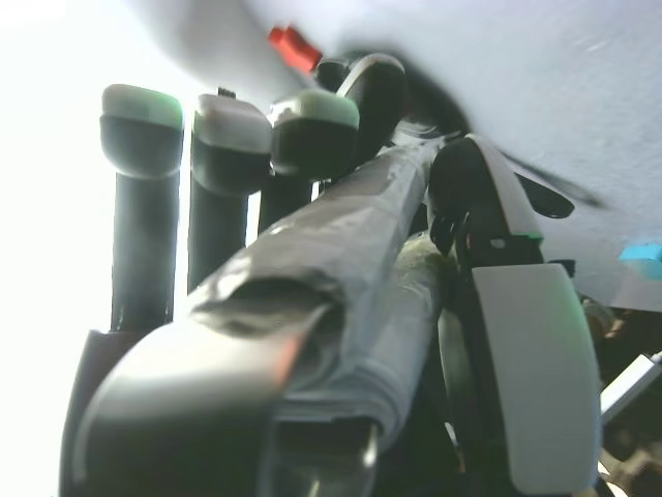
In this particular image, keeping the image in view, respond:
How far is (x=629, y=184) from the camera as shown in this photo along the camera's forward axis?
230 millimetres

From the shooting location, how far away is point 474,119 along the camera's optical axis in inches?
11.10

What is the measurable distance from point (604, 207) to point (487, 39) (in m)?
0.194

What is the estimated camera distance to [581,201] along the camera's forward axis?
29.8cm

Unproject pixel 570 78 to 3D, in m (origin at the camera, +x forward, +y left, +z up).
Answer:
(0.179, -0.135, 0.107)

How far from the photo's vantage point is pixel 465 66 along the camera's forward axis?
0.226 m

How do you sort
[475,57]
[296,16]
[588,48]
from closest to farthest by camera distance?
[588,48] < [475,57] < [296,16]

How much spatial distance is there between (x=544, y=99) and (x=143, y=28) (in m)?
0.383

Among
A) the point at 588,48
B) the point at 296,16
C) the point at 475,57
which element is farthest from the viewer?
the point at 296,16

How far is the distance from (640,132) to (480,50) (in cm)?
10.6

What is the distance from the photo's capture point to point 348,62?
1.040ft

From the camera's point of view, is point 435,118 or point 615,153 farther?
point 435,118

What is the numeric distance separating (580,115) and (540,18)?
0.075 meters

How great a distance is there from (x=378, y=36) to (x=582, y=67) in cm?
15.4

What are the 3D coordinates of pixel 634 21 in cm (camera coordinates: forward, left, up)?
(12.8, -12.8, 10.4)

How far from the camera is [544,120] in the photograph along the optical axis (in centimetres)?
22.7

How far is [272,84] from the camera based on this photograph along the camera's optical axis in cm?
44.9

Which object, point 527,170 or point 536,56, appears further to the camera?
point 527,170

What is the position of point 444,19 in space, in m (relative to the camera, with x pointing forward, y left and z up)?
(0.198, -0.069, 0.154)

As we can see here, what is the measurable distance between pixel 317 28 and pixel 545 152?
0.233 metres

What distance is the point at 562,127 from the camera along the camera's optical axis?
0.729 feet

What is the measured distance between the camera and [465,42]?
8.11 inches

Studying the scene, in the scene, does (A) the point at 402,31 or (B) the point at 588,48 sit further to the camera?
(A) the point at 402,31
